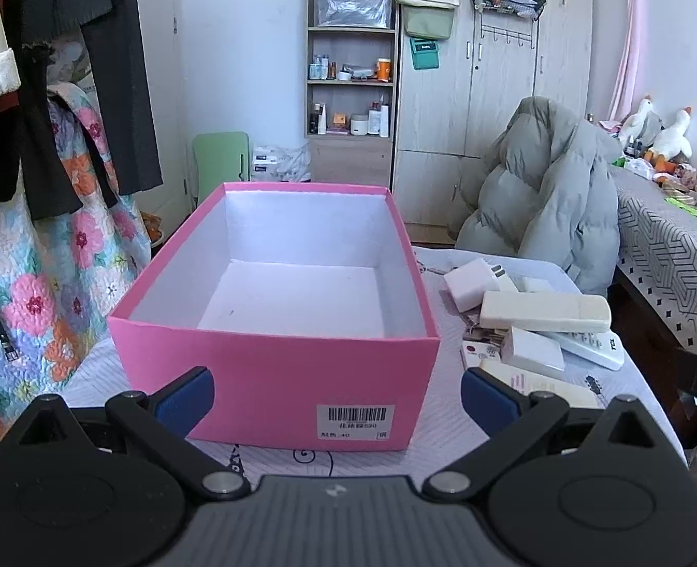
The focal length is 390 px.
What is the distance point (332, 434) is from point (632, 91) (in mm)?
2109

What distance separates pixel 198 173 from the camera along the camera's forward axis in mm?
2474

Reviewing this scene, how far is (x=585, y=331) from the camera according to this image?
0.337 meters

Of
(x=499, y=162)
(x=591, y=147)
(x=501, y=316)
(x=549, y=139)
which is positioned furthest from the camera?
(x=499, y=162)

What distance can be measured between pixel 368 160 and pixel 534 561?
2.196 meters

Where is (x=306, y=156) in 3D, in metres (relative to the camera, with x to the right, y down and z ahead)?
(-0.253, -0.776, 2.262)

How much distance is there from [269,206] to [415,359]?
0.311 m

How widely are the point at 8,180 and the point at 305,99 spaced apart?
171.9 cm

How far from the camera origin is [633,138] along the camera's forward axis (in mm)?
1343

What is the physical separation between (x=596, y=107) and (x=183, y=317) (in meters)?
2.367

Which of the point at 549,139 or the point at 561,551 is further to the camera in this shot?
the point at 549,139

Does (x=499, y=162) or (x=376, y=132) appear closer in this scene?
(x=499, y=162)

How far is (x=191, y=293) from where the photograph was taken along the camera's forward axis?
1.197 feet

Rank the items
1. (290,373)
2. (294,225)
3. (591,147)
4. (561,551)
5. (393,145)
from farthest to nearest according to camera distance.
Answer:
(393,145) → (591,147) → (294,225) → (290,373) → (561,551)

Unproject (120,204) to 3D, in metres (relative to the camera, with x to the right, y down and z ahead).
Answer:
(-0.762, -0.268, 1.113)

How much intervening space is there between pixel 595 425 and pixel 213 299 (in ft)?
1.357

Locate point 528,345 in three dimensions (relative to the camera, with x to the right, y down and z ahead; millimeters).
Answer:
(174, 59, 338)

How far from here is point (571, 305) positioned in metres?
0.357

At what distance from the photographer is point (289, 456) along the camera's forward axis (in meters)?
0.259

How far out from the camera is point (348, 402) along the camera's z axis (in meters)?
0.232

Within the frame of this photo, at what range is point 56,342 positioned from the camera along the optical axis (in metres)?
0.769

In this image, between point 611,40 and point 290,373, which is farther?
point 611,40

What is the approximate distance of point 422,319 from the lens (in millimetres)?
252
